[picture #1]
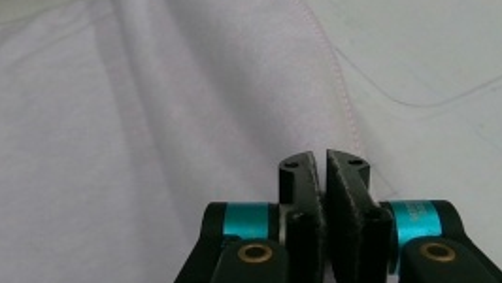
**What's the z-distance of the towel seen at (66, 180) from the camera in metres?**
0.235 metres

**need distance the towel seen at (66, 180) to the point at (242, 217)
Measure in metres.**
0.181 metres

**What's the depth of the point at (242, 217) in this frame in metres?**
0.085 metres

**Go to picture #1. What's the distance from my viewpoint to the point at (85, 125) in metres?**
0.261 metres

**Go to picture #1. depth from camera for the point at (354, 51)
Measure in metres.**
0.261 metres

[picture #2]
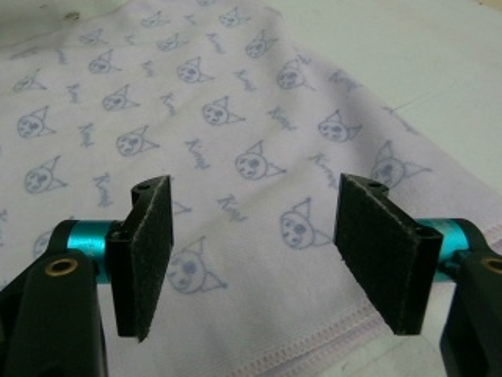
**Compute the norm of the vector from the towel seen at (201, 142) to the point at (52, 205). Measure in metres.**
0.099 metres

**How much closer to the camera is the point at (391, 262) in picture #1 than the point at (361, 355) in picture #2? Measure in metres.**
0.067 metres

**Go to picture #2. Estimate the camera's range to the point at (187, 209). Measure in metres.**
0.190 metres

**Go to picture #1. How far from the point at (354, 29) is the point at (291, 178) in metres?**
0.201 metres

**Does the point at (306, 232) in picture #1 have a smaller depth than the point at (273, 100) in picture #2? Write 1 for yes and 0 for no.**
1

